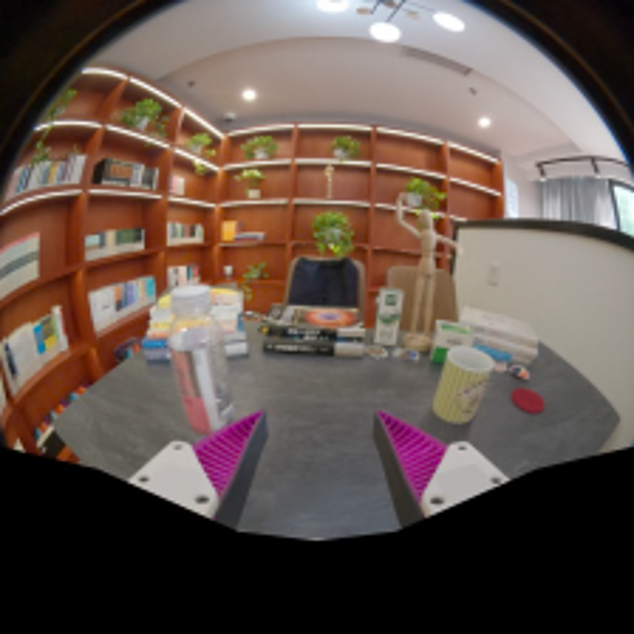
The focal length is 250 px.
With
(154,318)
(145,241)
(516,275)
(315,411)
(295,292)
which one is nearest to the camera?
(315,411)

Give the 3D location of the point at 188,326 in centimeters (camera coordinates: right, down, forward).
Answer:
(-13.1, 1.1, 22.4)

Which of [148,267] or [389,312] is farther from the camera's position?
[148,267]

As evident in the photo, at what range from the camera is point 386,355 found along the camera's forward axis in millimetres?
528

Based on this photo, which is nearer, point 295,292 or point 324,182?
point 295,292

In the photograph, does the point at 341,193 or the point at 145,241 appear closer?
the point at 145,241

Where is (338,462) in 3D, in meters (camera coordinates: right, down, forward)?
(0.023, 0.171, 0.250)

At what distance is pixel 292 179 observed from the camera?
2.278 metres

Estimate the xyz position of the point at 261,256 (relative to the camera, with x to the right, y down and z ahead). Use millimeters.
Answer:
(-660, -692, 2771)

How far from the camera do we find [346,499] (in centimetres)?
19.9

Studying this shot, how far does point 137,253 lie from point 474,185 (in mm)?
3336

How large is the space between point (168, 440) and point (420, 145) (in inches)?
122.76

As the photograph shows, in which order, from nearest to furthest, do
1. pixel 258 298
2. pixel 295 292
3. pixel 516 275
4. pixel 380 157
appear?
pixel 516 275 → pixel 295 292 → pixel 380 157 → pixel 258 298

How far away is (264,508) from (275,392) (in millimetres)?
214

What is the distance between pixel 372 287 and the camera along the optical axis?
264.3cm

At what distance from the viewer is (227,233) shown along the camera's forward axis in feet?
8.697

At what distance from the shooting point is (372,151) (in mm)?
2143

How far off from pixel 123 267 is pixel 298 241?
69.01 inches

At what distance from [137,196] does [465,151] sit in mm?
3333

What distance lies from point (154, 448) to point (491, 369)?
0.464 m

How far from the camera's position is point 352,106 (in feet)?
5.899

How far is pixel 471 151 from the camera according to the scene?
1.930 metres

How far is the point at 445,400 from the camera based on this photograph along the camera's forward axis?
314 millimetres
